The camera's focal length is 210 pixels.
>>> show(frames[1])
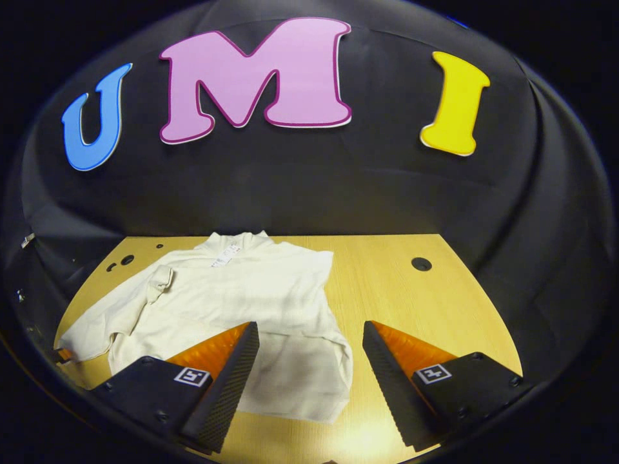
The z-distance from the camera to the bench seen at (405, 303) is 14.4in.
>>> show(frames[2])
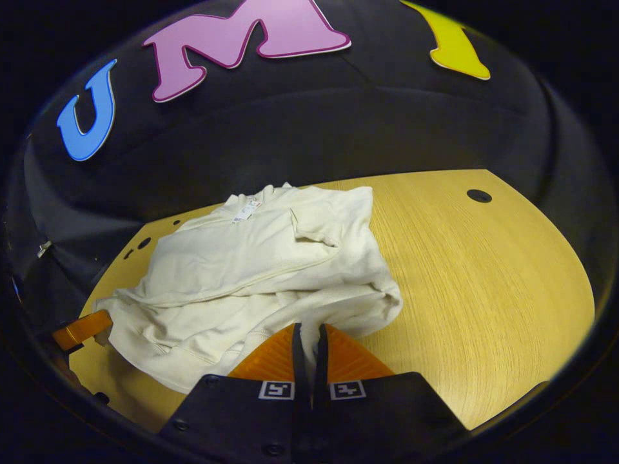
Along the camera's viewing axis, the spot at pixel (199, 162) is 13.8in out.
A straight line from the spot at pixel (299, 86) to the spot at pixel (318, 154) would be 5.8in long.
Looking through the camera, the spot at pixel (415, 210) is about 9.9in away.
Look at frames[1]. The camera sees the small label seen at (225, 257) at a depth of 18.7in.
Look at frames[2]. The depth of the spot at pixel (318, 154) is 13.8in.
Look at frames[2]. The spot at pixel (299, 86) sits 10.2in from the camera.
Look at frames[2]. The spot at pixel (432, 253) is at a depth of 7.5in.
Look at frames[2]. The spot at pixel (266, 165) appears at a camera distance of 14.3in.
